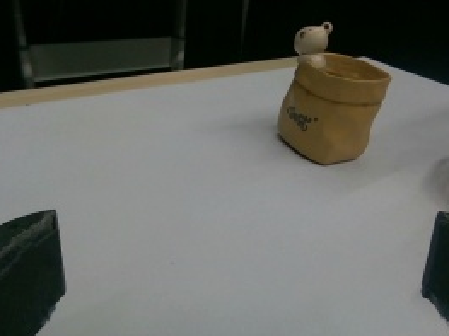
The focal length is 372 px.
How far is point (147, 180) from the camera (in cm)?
28.3
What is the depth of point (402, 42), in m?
1.269
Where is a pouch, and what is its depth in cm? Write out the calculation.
Location: (334, 112)
Edge pixels: (287, 93), (371, 123)
Size in the image = sqrt((371 - 287)**2 + (123 - 93)**2) = 89 px
True size ~ 7.5 cm
Distance = focal length * true size / size in the image = 372 * 7.5 / 89 = 31.3 cm
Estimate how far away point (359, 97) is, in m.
0.291
